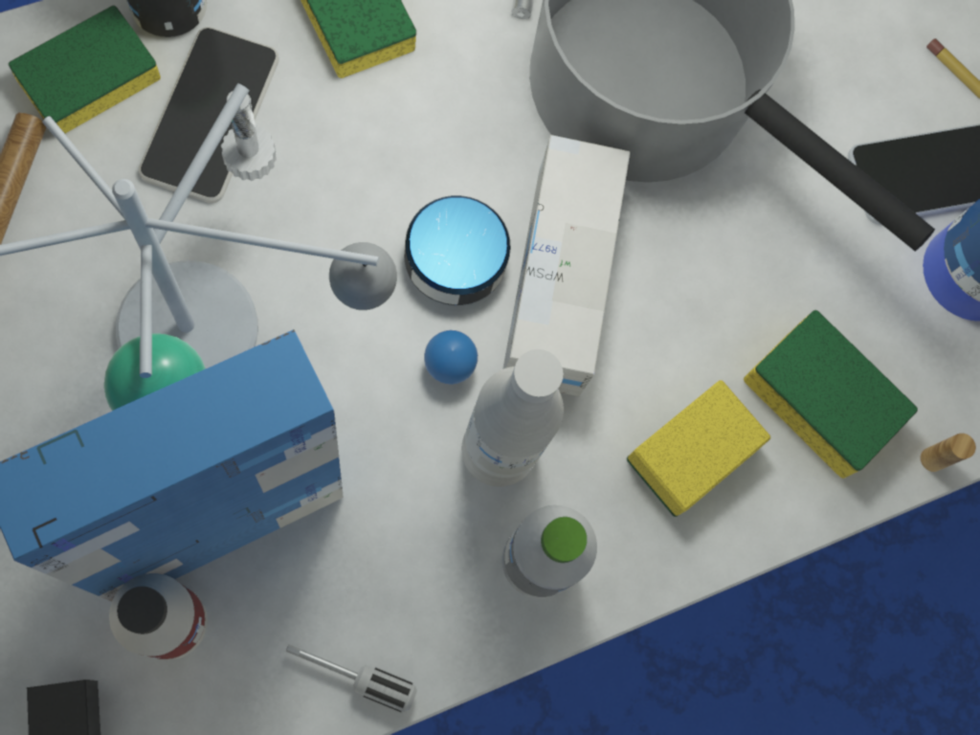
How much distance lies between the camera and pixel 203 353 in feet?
3.127

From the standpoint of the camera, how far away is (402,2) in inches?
40.71

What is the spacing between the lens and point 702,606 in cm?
175.0

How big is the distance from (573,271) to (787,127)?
196 mm

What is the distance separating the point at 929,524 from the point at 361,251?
1326mm

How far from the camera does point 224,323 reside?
96.1cm

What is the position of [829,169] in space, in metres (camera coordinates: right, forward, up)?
(0.256, 0.925, 0.149)

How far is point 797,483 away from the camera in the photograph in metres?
0.987

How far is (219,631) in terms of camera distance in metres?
0.912

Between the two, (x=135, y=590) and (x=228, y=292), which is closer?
(x=135, y=590)

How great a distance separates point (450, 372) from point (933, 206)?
451 mm

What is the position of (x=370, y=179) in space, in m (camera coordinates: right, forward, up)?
(-0.099, 1.021, 0.157)

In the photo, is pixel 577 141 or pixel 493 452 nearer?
pixel 493 452

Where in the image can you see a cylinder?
[947,452]

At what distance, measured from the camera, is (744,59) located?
1076mm

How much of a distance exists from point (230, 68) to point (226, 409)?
46.0 cm

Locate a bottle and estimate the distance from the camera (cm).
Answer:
(158, 617), 79.1 cm

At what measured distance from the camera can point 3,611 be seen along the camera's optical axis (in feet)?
2.957

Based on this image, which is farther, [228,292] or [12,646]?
[228,292]
